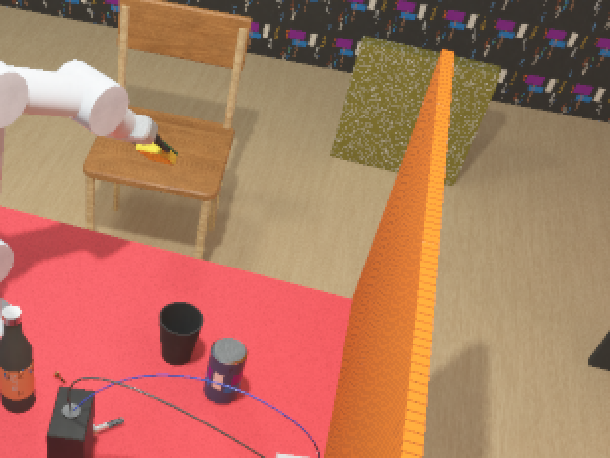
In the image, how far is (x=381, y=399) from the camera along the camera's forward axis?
94.7 centimetres

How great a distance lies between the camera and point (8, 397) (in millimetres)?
1306

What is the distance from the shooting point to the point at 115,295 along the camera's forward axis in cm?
160.8

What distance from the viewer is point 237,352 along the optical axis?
54.98 inches

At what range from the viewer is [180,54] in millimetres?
2639

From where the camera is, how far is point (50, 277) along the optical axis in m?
1.608

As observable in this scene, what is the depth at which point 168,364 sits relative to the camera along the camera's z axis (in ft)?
4.909

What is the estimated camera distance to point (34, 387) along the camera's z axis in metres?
1.344

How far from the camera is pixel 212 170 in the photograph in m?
2.583
